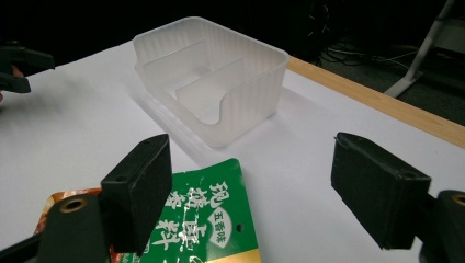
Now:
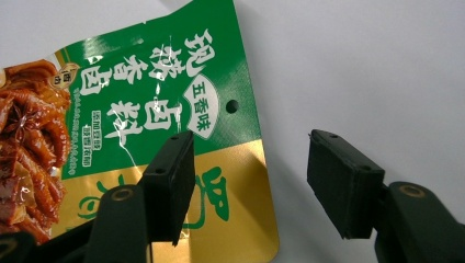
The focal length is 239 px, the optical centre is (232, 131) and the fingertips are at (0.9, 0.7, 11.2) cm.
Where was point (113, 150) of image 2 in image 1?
[158, 253]
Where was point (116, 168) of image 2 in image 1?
out of view
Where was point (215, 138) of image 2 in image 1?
[228, 248]
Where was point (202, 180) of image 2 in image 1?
out of view
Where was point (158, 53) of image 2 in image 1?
[192, 191]
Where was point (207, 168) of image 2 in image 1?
out of view
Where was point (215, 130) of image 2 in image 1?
[228, 243]
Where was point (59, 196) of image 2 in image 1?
out of view
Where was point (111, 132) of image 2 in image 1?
[157, 240]
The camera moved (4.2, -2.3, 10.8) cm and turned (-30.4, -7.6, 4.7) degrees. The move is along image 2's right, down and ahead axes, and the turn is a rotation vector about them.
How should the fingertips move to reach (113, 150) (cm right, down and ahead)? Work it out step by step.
In image 1: (158, 253)
Lens distortion: small
Without the rotation = (158, 253) rotated by (30.4, 7.6, -4.7) degrees = (202, 119)
Disparity in x = 202 − 113 = 89 px
Pixels from centre = 202 − 232 = -30 px
Depth = (focal length × move right − pixels from centre × move ahead) ÷ disparity = (239 × 4.2 − (-30) × 10.8) ÷ 89 = (1003.8 − (-324)) ÷ 89 = 1327.8 ÷ 89 = 14.9 cm
Right of the camera = (x − centre x) × depth ÷ focal length = (113 − 232) × 14.9 ÷ 239 = -7.4 cm
Down from the camera = (y − centre y) × depth ÷ focal length = (150 − 131) × 14.9 ÷ 239 = 1.2 cm
Offset = (right, down, depth) − fingertips = (-7.4, 1.2, 14.9) − (0.9, 0.7, 11.2) = (-8.3, 0.5, 3.7) cm
Between the fingers? no
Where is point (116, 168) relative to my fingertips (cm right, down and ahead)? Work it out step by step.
In image 1: out of view, so can't triangulate
Estimated depth ≈ 14.7 cm
Right of the camera = (x − centre x) × depth ÷ focal length = (116 − 232) × 14.7 ÷ 239 = -7.1 cm
Down from the camera = (y − centre y) × depth ÷ focal length = (168 − 131) × 14.7 ÷ 239 = 2.3 cm
Offset = (right, down, depth) − fingertips = (-7.1, 2.3, 14.7) − (0.9, 0.7, 11.2) = (-8.0, 1.6, 3.5) cm
Between the fingers? no
